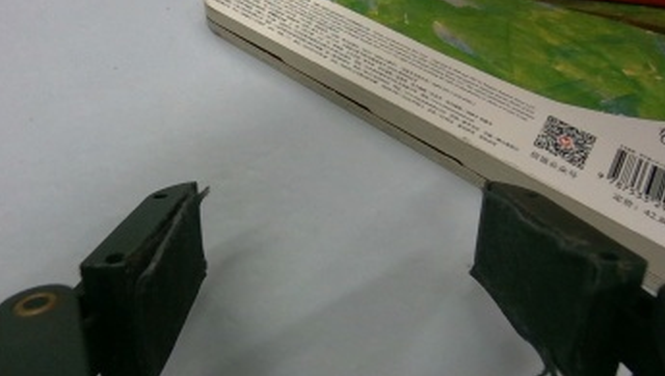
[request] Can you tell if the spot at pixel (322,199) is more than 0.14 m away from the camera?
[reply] Yes.
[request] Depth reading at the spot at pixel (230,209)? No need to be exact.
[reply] Approx. 0.19 m.
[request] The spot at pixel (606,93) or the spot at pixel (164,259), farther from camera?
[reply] The spot at pixel (606,93).
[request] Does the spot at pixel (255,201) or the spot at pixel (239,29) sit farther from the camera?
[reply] The spot at pixel (239,29).
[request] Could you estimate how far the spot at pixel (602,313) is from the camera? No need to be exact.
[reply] Approx. 0.08 m.
